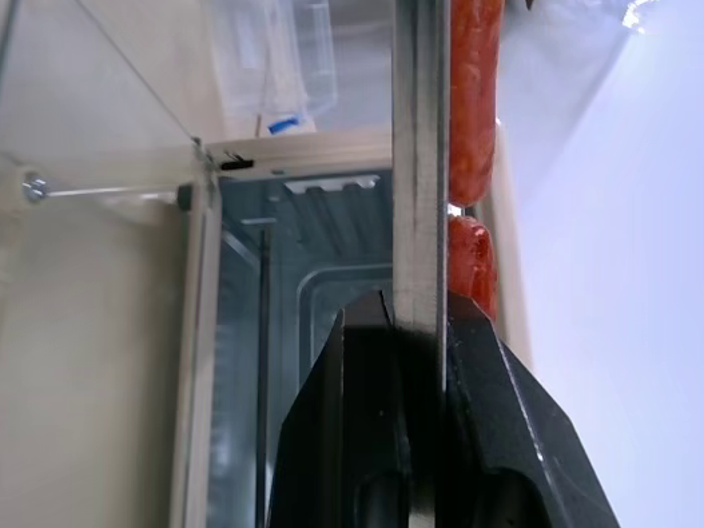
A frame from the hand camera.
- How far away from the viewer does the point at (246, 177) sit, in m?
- 0.315 metres
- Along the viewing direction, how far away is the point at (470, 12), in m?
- 0.100 metres
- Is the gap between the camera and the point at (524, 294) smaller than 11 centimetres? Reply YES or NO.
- NO
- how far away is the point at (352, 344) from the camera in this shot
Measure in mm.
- 71 millimetres
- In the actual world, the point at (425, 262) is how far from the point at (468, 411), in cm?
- 1.8 centimetres
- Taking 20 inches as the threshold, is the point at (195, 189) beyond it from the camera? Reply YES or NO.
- NO
